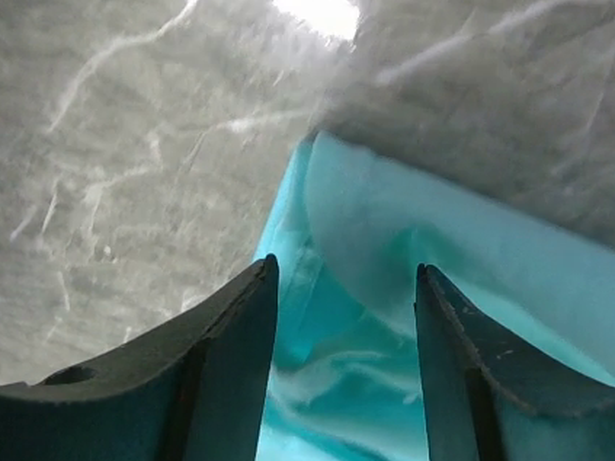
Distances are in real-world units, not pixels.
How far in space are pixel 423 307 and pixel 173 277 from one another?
101 millimetres

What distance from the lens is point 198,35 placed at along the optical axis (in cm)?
14.3

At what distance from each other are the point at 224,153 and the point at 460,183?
0.216 ft

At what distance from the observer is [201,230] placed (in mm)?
183

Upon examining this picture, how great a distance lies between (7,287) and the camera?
232mm

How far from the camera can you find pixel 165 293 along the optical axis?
20.6 centimetres

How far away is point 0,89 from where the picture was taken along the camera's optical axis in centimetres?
17.3

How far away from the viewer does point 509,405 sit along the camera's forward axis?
5.9cm

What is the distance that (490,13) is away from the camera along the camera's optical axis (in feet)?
0.39

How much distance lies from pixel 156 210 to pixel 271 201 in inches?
1.57

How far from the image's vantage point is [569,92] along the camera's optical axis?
0.12 m

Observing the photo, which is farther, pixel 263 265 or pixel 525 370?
pixel 263 265

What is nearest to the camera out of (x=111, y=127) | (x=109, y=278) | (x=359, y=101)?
(x=359, y=101)

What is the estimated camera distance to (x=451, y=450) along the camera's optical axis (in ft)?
0.28

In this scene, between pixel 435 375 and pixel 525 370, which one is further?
pixel 435 375

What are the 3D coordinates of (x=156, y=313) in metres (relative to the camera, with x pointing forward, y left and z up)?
(0.215, 0.054, -0.030)

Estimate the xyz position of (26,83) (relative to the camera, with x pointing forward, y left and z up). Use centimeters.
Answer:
(16.9, 8.0, 4.2)

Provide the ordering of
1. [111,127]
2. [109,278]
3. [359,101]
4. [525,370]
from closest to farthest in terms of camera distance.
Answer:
[525,370]
[359,101]
[111,127]
[109,278]

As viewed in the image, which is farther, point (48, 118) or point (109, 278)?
point (109, 278)

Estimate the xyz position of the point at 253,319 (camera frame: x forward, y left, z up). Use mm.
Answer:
(120, 11, -18)

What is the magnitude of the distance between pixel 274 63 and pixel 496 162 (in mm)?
61

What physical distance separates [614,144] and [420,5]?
0.183ft
